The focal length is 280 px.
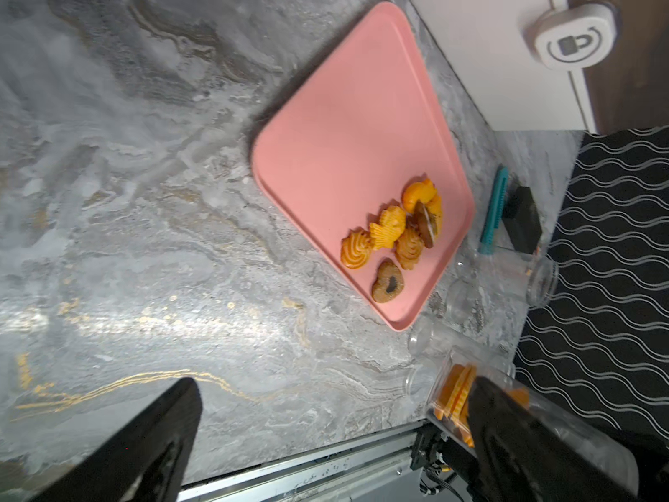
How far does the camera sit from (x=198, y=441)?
256 millimetres

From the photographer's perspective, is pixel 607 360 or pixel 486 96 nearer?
pixel 486 96

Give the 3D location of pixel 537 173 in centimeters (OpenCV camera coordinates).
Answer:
(40.8, -14.6, 55.7)

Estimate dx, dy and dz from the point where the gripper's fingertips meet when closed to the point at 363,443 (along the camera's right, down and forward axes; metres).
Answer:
(0.040, 0.204, 0.304)

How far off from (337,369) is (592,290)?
2.260 ft

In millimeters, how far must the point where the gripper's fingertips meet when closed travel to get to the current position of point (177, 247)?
170

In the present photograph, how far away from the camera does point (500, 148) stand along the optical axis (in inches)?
17.97

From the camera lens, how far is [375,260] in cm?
33.2

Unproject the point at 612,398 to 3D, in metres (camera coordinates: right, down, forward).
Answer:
(0.596, 0.295, 0.612)

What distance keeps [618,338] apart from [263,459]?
76.5 cm

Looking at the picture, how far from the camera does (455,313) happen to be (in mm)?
479

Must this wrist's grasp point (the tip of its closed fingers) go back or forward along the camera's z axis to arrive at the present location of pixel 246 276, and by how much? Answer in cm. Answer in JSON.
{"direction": "forward", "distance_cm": 15.0}

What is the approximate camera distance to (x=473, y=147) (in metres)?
0.41

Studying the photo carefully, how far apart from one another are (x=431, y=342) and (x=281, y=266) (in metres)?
0.29

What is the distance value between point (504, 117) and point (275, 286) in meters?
0.37

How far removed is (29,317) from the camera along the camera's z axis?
172 mm

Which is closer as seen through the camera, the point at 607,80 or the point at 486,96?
the point at 607,80

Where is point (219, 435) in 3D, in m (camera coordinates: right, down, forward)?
(-0.106, 0.159, 0.267)

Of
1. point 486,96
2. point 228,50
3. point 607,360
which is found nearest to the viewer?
point 228,50

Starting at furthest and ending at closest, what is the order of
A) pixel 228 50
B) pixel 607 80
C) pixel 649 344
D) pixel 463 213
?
1. pixel 649 344
2. pixel 463 213
3. pixel 607 80
4. pixel 228 50

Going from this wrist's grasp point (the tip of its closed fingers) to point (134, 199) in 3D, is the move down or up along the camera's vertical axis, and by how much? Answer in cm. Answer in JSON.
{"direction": "up", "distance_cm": 7.9}

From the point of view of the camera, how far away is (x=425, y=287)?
0.40 meters

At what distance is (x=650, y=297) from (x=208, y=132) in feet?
2.86

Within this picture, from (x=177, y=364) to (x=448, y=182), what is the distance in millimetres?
366

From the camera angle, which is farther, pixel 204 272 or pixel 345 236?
pixel 345 236

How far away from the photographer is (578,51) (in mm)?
230

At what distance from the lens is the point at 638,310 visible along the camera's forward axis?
604mm
